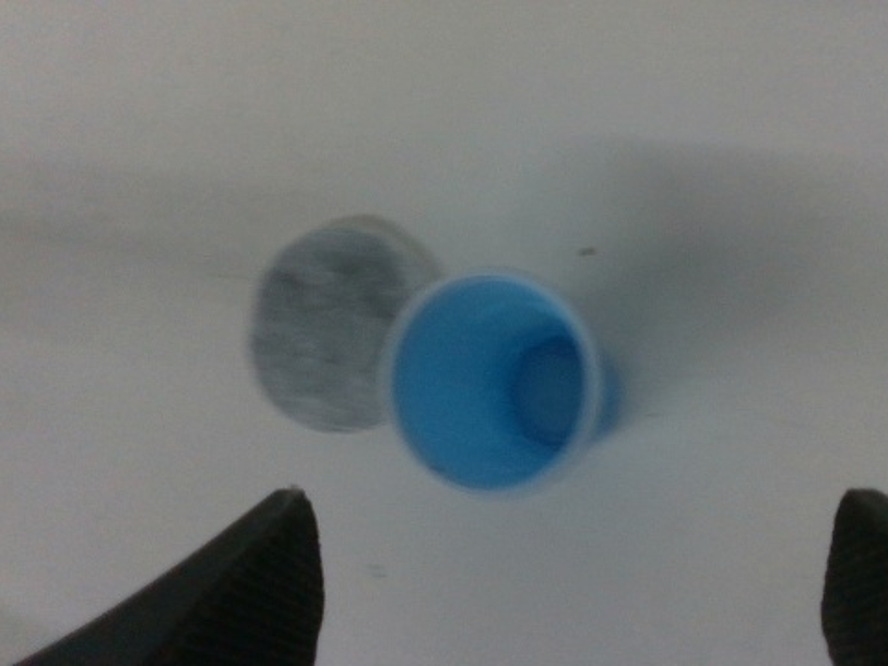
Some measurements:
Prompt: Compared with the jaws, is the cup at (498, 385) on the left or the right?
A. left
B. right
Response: A

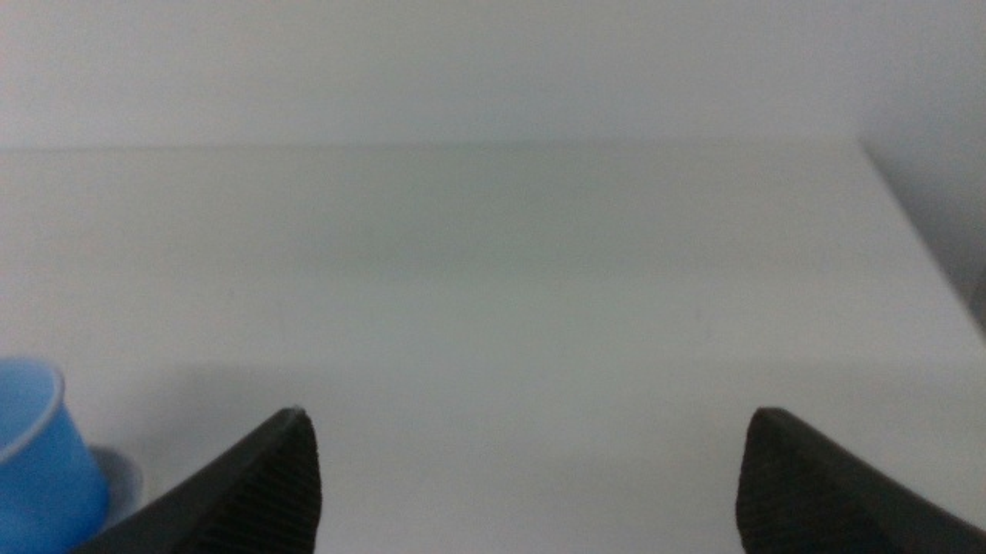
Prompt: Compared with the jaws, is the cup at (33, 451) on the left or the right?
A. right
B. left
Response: B

